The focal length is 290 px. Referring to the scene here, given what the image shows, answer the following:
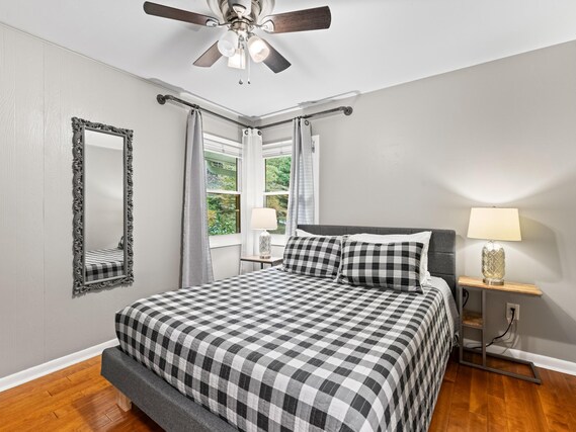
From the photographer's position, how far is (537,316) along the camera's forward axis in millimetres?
2441

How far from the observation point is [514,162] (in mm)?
2518

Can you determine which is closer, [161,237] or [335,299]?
[335,299]

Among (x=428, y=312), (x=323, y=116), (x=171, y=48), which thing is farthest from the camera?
(x=323, y=116)

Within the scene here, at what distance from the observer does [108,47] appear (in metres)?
2.27

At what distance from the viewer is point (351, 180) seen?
334 centimetres

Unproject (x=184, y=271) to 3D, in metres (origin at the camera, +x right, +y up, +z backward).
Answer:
(-1.11, -0.59, -3.09)

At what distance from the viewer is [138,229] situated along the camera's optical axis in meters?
2.79

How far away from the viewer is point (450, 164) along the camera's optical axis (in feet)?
9.14

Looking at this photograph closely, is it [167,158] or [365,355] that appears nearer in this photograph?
[365,355]

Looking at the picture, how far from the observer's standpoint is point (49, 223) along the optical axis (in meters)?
2.19

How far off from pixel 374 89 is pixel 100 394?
3.55 meters

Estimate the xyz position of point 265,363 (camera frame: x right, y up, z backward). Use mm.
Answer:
(-91, -591, -1174)

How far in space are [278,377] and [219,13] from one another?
2039mm

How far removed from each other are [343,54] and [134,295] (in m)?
2.87

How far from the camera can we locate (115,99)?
2608mm

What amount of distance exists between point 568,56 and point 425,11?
4.30 ft

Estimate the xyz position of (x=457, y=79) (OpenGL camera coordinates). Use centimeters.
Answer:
(153, 124, -275)

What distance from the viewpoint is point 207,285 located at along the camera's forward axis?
2267 mm

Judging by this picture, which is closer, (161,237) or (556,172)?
(556,172)

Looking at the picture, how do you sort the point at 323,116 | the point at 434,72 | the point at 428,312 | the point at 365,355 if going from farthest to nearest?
1. the point at 323,116
2. the point at 434,72
3. the point at 428,312
4. the point at 365,355

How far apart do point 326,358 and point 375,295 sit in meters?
1.03

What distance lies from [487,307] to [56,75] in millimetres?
4011
